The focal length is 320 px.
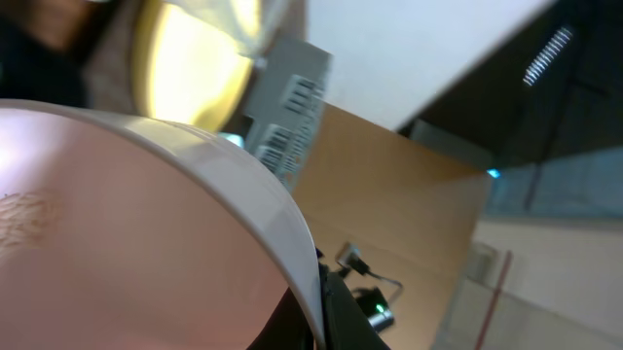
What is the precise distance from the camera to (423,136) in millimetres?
1157

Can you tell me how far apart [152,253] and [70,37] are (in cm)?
13.8

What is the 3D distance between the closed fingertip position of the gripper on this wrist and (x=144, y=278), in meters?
0.082

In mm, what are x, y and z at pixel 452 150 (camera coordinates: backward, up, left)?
(-1142, 93, -500)

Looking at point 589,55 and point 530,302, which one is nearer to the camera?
point 589,55

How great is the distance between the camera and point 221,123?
371 mm

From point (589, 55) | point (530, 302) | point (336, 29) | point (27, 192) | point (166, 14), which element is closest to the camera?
point (27, 192)

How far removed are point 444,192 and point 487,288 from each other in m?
1.483

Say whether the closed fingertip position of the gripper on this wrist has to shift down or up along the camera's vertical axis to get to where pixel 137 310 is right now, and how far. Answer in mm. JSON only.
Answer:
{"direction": "down", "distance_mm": 24}

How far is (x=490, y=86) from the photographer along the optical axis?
105.0cm

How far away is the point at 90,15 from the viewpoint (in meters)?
0.182

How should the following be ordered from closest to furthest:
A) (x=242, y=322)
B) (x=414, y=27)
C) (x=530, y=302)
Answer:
(x=242, y=322), (x=414, y=27), (x=530, y=302)

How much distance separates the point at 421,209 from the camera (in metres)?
1.127

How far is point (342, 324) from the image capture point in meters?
0.064

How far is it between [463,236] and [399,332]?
0.407 m

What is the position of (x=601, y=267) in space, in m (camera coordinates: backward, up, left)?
(-1.550, -0.456, -1.421)

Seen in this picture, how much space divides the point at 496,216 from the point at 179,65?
2401 millimetres

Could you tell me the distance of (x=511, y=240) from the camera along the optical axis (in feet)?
6.757

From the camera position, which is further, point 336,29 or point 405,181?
point 405,181

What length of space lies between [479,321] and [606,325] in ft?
2.650

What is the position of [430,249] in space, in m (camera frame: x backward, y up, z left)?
(-1.119, -0.261, -0.414)

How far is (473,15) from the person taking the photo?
20.26 inches

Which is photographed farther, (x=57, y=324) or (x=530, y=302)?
(x=530, y=302)

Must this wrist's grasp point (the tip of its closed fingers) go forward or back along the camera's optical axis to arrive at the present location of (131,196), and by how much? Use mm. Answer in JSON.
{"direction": "forward", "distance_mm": 27}

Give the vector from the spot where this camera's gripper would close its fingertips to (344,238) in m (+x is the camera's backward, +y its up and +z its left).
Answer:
(-1.028, -0.189, -0.107)

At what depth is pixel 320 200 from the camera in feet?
3.694

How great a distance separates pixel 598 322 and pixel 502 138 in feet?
3.854
